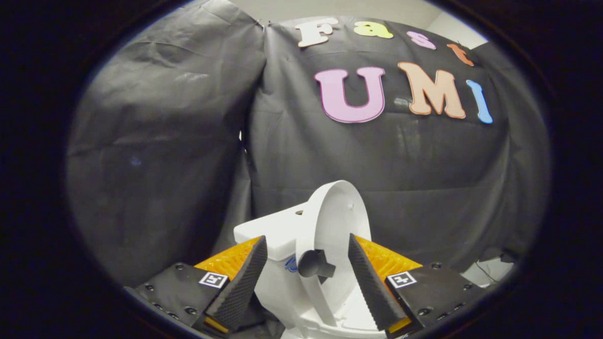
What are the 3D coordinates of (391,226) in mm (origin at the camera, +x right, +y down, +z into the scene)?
(382, 280, 594)

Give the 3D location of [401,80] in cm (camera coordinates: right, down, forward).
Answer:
(42.4, -45.5, 52.3)

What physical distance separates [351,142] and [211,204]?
578mm

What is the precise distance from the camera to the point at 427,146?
0.540m

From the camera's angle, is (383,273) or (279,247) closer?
(383,273)

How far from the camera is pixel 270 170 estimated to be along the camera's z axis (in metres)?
0.694

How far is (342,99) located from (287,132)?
0.291m

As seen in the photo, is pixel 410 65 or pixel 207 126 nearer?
pixel 207 126

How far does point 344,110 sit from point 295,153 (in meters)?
0.296

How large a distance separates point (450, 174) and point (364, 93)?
0.563m

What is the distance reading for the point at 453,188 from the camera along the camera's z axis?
508 mm

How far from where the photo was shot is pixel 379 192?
610 mm

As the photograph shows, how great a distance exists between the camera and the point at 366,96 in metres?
0.595

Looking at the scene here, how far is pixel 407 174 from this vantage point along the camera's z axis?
22.74 inches

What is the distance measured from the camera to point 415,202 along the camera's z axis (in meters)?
0.566

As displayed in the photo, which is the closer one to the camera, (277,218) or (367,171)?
(277,218)

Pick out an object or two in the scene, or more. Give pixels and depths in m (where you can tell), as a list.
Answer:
- open bowl [352,315]
- toilet lid [334,213]
- tank [270,231]: 0.271 m
- white toilet [288,285]: 0.236 m

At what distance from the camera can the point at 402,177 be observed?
584mm
